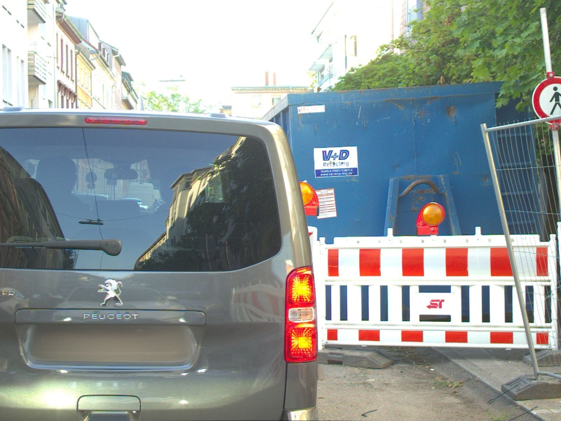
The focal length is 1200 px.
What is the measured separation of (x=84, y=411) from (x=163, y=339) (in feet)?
1.42

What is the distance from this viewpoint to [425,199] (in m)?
12.3

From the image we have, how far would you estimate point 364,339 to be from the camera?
10899mm

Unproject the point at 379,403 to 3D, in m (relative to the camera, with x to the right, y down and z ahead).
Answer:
(0.75, 1.46, 9.12)

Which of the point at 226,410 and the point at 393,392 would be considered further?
the point at 393,392

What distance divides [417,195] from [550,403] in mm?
3901

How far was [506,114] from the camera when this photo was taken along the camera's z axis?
12.4m

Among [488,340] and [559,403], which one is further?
[488,340]

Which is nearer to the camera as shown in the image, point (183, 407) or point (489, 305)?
point (183, 407)

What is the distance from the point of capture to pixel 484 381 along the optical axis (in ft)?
32.4

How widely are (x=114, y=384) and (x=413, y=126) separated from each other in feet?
25.6

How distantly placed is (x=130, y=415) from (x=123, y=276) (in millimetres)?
564

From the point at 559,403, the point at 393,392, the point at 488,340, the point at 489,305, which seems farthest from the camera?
the point at 489,305

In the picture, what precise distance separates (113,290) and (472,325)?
8593 millimetres

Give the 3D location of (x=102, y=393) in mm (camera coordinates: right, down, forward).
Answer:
(-727, 743, 4914)

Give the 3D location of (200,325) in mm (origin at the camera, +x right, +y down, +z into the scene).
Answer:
(-332, 470, 4944)

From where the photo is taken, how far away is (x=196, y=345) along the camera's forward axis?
16.4 feet

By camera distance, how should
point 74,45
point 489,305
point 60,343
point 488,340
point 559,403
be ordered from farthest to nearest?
point 74,45, point 489,305, point 488,340, point 559,403, point 60,343

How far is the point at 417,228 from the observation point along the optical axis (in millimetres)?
12297

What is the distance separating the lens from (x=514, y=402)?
28.8 ft

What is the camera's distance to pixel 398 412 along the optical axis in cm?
867

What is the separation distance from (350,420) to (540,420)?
1.29 m

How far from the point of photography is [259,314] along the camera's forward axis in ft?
16.5
